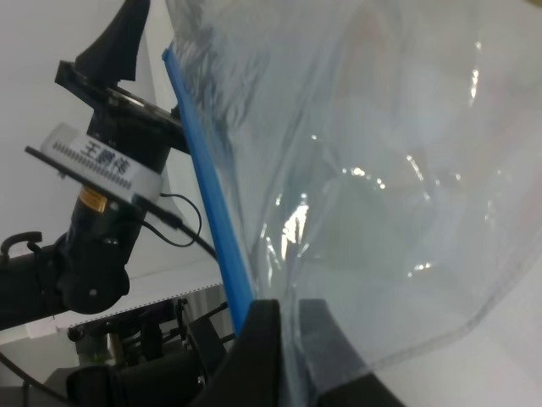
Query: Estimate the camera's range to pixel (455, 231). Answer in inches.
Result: ~10.3 inches
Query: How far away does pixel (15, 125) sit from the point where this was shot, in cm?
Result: ~81.5 centimeters
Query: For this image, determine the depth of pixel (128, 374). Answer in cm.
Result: ~61.2 centimeters
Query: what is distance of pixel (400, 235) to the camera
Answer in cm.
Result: ~28.0 centimeters
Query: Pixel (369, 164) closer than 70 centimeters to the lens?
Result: yes
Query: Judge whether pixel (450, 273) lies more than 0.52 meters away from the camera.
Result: no
